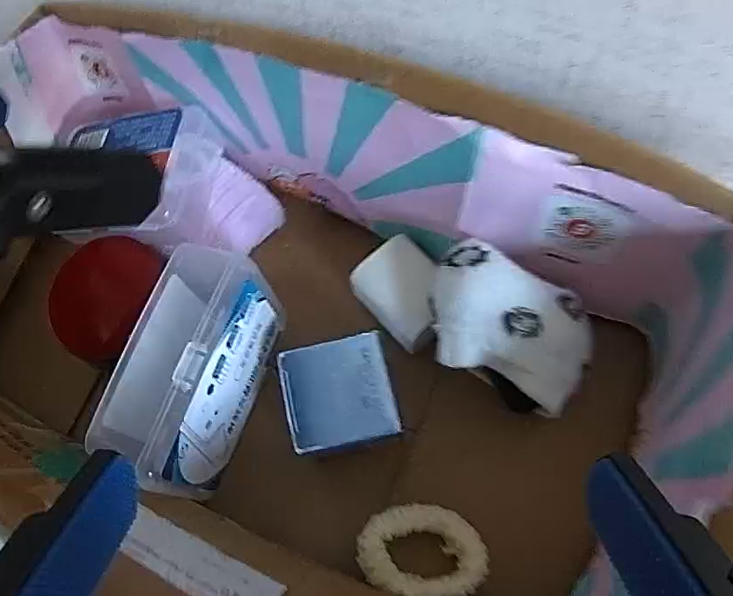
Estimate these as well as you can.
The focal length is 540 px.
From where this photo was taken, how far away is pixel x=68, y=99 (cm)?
It's about 20.2 centimetres away.
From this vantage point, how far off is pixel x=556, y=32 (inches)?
Looks like 5.1 inches.
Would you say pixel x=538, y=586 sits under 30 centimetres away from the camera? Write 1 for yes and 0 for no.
1
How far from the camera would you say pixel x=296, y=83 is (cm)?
17.0 centimetres from the camera.
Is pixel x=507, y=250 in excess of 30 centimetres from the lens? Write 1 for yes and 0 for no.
0
